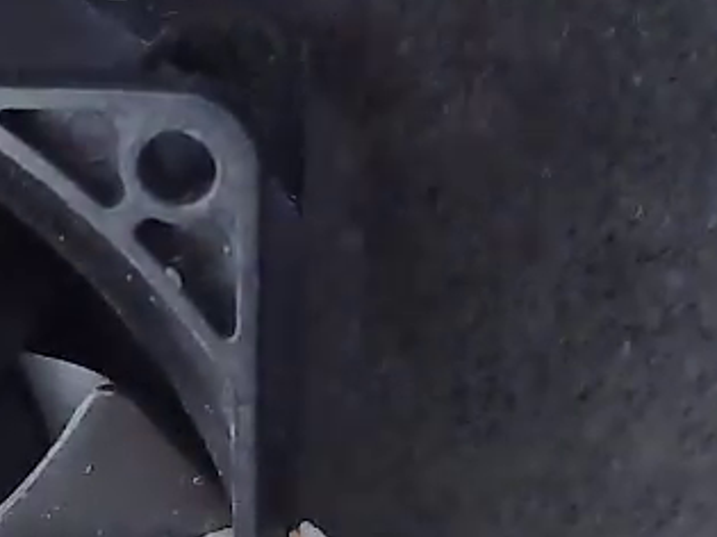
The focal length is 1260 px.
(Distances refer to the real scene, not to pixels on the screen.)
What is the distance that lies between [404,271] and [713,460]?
0.04m

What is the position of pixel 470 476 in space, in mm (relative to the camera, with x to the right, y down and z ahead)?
(11, 21, 125)

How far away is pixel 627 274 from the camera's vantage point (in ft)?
0.37

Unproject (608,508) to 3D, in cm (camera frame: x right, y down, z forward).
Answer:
(2.6, 2.4, 12.6)

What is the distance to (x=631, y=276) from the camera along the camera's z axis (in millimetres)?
112

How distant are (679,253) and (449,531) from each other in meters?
0.04

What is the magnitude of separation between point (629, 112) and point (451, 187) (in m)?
0.02

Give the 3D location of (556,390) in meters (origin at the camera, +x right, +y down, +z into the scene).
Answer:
(0.019, 0.011, 0.119)

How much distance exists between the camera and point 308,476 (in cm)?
12.6

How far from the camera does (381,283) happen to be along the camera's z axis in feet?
0.38

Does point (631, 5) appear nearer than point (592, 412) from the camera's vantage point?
Yes

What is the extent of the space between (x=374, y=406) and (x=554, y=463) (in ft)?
0.06

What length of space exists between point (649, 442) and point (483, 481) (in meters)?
0.02

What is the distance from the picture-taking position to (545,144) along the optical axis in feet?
0.35

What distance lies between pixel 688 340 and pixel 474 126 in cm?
3.0

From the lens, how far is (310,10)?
103 mm

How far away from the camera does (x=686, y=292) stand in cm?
11.2

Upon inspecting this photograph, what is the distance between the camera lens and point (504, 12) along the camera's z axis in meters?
0.10

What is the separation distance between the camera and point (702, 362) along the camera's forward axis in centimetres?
11.6
